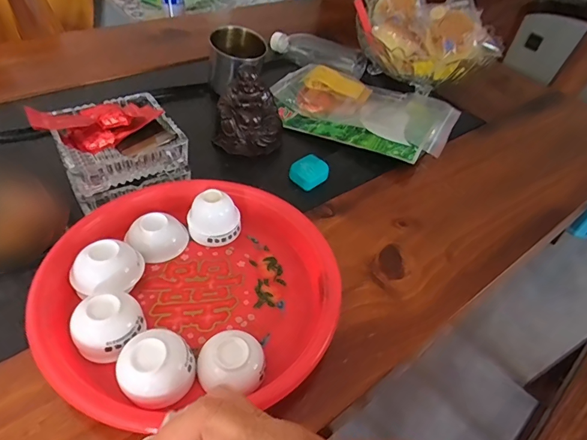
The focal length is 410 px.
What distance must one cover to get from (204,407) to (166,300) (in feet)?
0.608

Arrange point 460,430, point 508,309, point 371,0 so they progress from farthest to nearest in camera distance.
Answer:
1. point 508,309
2. point 460,430
3. point 371,0

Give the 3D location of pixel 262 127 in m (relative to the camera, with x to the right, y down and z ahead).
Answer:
(-0.041, -0.123, 0.545)

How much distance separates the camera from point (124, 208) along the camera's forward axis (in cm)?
41.8

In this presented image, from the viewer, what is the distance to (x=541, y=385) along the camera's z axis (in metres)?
1.047

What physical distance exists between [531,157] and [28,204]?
79.1cm

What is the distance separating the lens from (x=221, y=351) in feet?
1.032

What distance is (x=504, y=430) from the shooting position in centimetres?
102.8

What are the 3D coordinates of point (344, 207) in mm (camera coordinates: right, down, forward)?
(61, -15, 485)

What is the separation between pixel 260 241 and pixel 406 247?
0.525 ft

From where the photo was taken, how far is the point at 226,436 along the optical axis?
0.645ft

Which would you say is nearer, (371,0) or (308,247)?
(308,247)

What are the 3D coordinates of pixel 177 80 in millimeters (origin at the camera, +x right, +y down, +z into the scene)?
(-189, -227, 666)

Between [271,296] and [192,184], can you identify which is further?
[192,184]

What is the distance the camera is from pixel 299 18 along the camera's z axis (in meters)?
1.190

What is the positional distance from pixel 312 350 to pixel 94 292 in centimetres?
19.2

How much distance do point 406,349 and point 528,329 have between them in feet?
3.374

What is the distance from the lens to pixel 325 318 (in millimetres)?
349

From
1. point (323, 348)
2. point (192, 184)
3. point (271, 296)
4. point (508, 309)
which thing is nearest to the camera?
point (323, 348)

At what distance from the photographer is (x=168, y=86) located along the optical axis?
0.672 meters

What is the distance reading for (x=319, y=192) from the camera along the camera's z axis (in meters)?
0.554

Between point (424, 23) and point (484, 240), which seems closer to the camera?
point (484, 240)

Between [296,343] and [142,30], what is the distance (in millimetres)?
715
